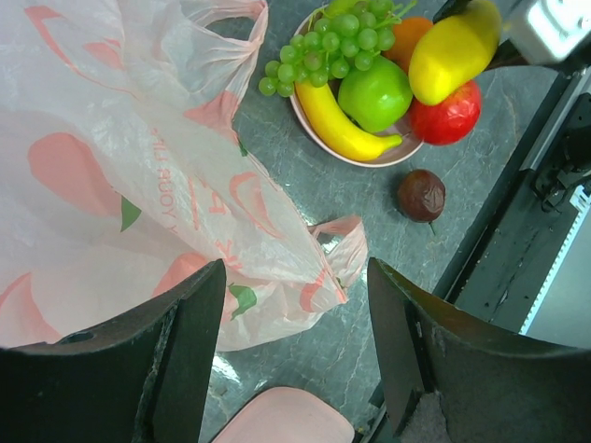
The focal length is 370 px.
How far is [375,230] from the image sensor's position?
45.0 centimetres

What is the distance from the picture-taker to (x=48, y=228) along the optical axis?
25.4cm

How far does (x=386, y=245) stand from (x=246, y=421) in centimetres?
25.4

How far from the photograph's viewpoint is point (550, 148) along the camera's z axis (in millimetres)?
543

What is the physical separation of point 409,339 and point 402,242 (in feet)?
1.253

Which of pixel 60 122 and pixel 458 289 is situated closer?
pixel 60 122

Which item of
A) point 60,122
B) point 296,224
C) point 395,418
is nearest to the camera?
point 395,418

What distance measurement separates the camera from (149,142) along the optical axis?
8.65 inches

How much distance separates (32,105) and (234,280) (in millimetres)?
154

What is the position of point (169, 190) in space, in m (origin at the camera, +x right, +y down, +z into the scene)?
(-0.077, -0.019, 0.224)

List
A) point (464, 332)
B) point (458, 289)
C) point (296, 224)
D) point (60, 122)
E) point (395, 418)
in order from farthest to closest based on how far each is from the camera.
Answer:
point (458, 289) > point (296, 224) > point (60, 122) > point (395, 418) > point (464, 332)

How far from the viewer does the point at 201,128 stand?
1.037 ft

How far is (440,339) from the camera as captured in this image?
0.074m

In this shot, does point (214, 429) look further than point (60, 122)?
Yes

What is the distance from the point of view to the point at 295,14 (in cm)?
43.4

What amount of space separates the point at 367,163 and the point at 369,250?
0.105 metres

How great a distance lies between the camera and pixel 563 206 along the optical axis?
21.39 inches

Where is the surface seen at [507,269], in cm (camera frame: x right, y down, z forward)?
(29.7, 6.7, 50.6)

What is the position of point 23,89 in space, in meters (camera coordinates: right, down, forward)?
(-0.149, -0.073, 0.200)

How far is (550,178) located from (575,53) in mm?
377

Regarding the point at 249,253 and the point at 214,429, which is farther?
the point at 214,429

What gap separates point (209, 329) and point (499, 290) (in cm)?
49.1

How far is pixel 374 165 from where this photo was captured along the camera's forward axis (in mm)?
420
